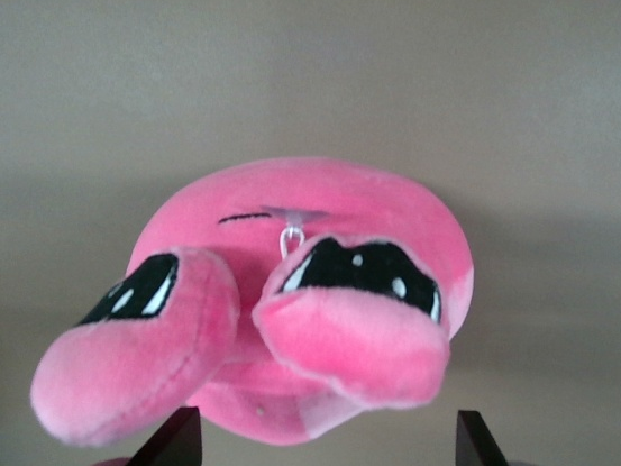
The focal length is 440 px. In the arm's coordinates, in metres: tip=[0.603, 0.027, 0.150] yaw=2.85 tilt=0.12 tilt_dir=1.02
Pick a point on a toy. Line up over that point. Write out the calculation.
Toy: at (290, 301)
Where the gripper would land: (335, 409)
Error right in the image ~ -0.006 m
Error up in the image ~ 0.060 m
Image right, in the arm's axes = (cos(yaw), sin(yaw)) = (cos(2.85), sin(2.85)) = (-0.958, 0.287)
Image up, in the arm's axes = (-sin(yaw), cos(yaw)) = (-0.287, -0.958)
Move = error right * image right + error up * image up = -0.006 * (-0.958, 0.287) + 0.060 * (-0.287, -0.958) = (-0.011, -0.059) m
Goal = tip + move = (0.603, 0.027) + (-0.011, -0.059) = (0.592, -0.032) m
Distance to move = sqrt((-0.011)**2 + (-0.059)**2) = 0.060 m
Lined up to begin with (within 0.02 m)? 0.060 >= 0.02, so no
